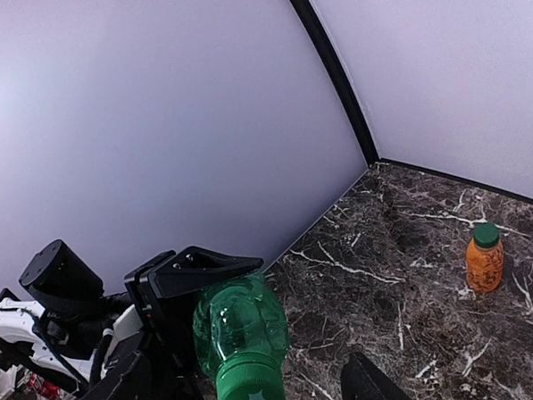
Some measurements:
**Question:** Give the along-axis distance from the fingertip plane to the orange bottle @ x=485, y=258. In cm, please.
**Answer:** approx. 22.1 cm

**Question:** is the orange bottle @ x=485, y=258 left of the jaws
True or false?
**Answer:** false

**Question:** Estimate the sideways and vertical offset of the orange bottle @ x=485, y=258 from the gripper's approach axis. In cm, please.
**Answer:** right by 34.0 cm, down by 11.6 cm

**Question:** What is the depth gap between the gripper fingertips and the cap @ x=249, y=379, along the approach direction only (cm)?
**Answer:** approx. 1.2 cm

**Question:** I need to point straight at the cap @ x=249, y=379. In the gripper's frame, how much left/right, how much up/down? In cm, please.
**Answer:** right by 0.1 cm, down by 2.3 cm

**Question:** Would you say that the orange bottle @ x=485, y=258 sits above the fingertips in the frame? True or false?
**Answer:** true

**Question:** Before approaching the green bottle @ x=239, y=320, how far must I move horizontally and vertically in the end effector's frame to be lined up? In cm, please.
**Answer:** left by 0.4 cm, down by 3.1 cm

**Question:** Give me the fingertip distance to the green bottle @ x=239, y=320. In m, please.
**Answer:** approx. 0.064 m

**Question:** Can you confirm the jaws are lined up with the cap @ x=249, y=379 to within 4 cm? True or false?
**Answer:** true

